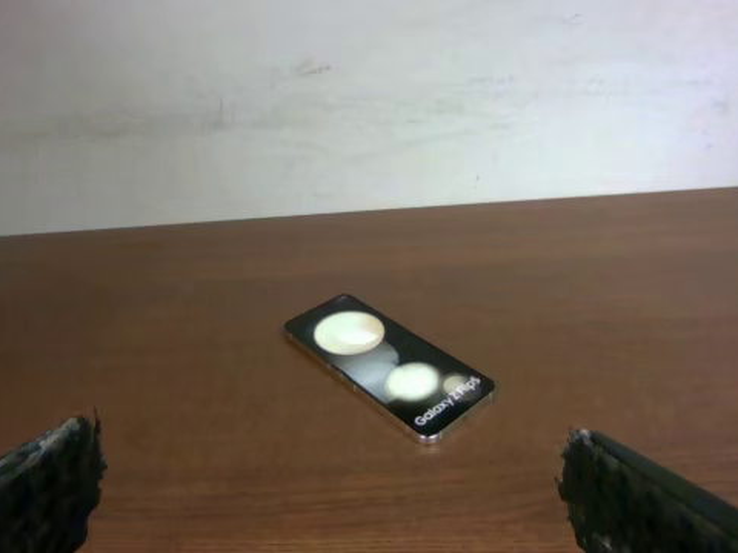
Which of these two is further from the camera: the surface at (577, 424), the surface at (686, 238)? the surface at (686, 238)
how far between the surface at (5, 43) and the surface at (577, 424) 65.9 cm
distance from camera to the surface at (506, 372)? 36.2 cm
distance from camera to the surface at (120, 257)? 55.8 cm
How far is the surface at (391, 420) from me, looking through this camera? 32.7 cm
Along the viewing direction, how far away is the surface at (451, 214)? 60.5 cm
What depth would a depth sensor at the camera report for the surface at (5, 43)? 51.7 cm
